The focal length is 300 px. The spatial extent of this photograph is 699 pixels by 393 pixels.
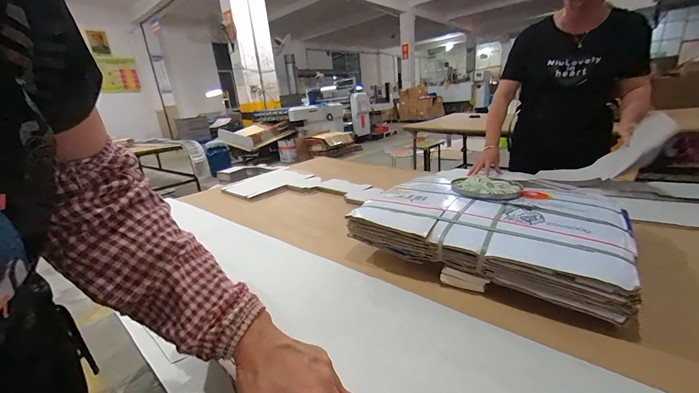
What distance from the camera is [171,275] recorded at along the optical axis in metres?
0.28

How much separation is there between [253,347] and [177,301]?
82 millimetres

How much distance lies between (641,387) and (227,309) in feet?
1.57

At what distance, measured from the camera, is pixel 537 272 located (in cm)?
47.6

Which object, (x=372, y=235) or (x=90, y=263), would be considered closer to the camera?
(x=90, y=263)

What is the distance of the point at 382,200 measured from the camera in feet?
2.45

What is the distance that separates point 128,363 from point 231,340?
4.796ft

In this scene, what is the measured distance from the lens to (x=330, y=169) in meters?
1.91

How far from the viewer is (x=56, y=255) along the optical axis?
0.26 metres

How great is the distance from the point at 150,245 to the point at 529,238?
1.845 ft

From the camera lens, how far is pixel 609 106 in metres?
1.13

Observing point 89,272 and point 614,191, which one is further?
point 614,191

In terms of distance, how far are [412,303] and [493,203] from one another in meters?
0.31

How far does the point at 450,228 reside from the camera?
591 millimetres

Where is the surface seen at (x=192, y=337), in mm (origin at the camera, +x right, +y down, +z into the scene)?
(-141, 127, 265)

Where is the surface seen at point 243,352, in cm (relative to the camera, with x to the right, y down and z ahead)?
(-9.7, 14.2, 27.0)

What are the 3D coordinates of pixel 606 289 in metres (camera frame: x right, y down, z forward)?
(0.370, 0.134, 0.425)

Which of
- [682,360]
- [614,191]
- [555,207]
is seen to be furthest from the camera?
[614,191]

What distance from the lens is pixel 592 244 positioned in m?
0.49

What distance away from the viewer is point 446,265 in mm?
572

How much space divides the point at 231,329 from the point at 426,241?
0.41 m

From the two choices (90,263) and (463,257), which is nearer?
(90,263)

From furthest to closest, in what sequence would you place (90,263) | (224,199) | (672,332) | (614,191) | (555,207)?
(224,199) → (614,191) → (555,207) → (672,332) → (90,263)
